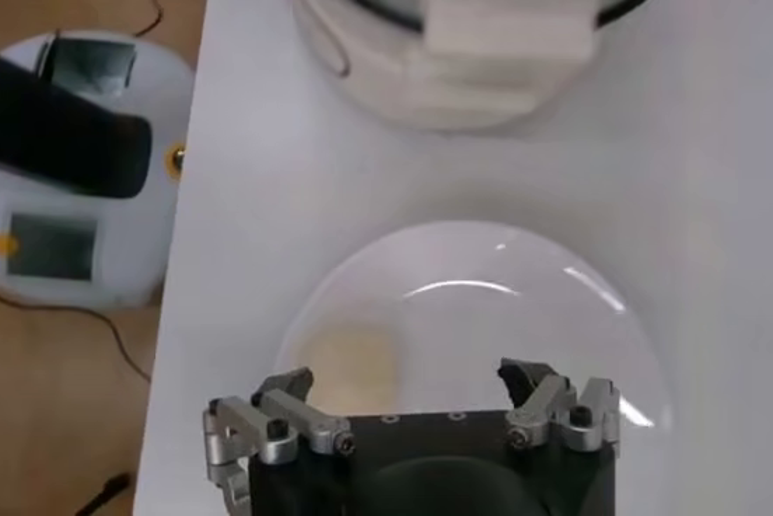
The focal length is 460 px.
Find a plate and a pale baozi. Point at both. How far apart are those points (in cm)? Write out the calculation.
Plate: pixel (548, 295), depth ≈ 38.6 cm
Pale baozi: pixel (349, 369), depth ≈ 35.4 cm
Offset in the image plane ≈ 17.3 cm
Depth offset = 38.6 − 35.4 = 3.2 cm
Distance = √(offset in the image plane² + depth offset²) = √(17.3² + 3.2²) = 17.6 cm
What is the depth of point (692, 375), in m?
0.396
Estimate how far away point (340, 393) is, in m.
0.346
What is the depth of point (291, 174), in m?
0.398
